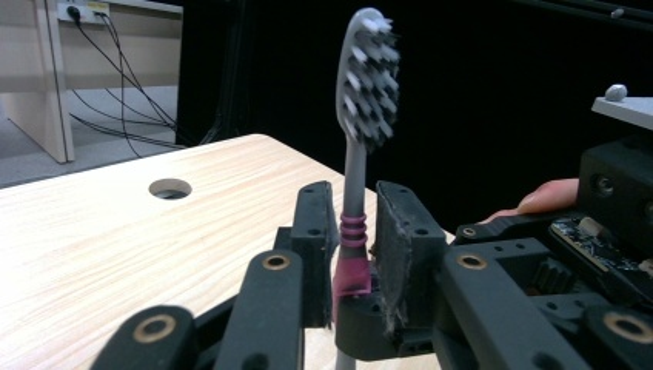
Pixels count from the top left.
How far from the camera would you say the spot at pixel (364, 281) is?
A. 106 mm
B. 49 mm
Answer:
A
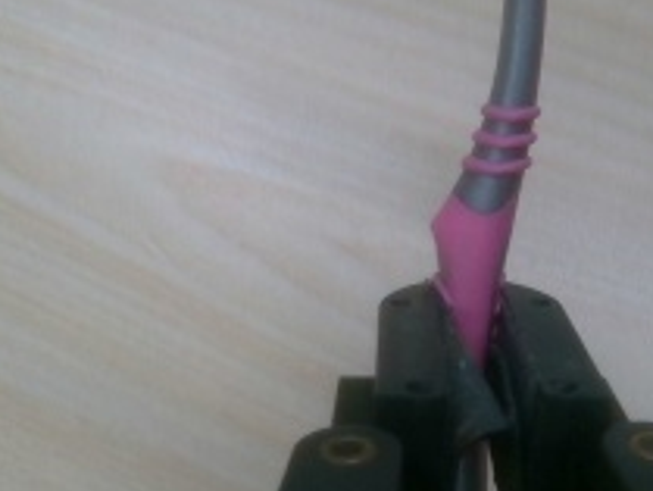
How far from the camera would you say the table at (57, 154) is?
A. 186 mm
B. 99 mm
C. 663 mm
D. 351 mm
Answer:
A
